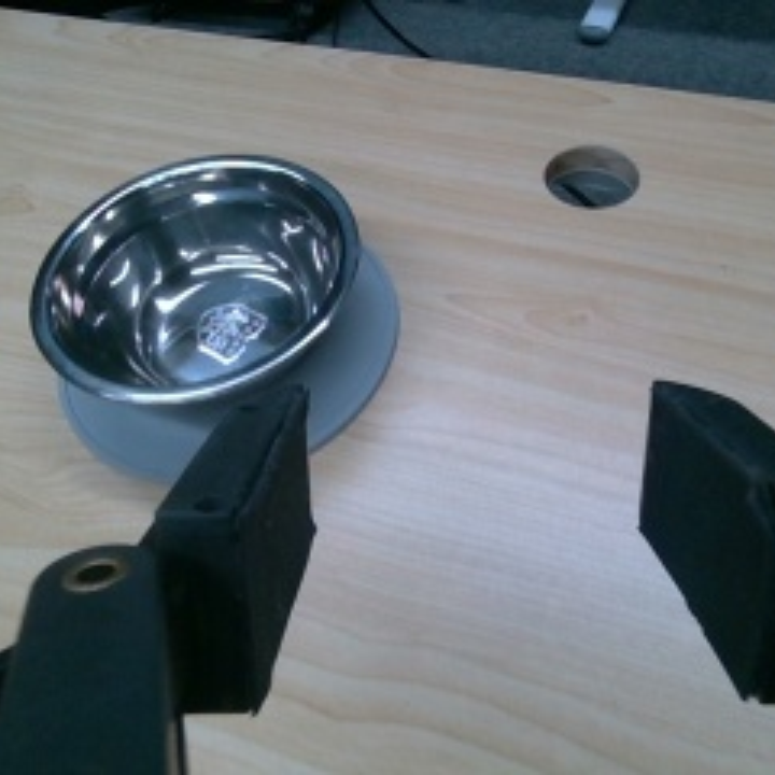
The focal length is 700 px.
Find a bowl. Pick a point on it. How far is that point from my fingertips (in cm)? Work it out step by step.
Where the fingertips would meet: at (477, 428), depth ≈ 11.2 cm
Bowl: at (198, 272), depth ≈ 34.1 cm
Forward = object depth - fingertip depth = 34.1 - 11.2 = 22.9 cm
Right of the fingertips ≈ -11.7 cm
Down from the fingertips ≈ -6.2 cm
Total distance = sqrt(forward^2 + right^2 + down^2) = sqrt(22.9^2 + (-11.7)^2 + (-6.2)^2) = 26.5 cm
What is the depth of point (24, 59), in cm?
49.0
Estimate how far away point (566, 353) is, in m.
0.315
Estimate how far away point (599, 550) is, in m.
0.264
